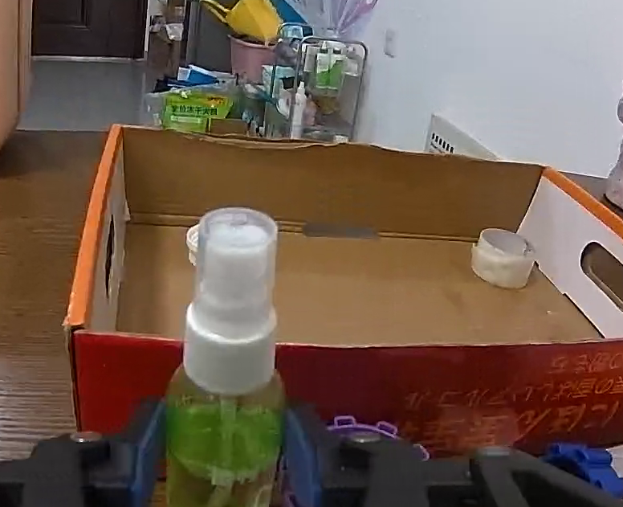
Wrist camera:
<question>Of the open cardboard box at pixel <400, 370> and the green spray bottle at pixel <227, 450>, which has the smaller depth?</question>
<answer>the green spray bottle</answer>
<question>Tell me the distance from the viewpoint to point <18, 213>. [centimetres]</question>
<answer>38.4 centimetres</answer>
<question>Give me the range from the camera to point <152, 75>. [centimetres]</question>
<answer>388.2 centimetres</answer>
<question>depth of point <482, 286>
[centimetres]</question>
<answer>40.0 centimetres</answer>
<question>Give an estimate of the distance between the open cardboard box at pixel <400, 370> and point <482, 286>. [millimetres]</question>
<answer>215 millimetres</answer>
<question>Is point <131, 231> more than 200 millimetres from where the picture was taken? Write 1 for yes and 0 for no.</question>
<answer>1</answer>
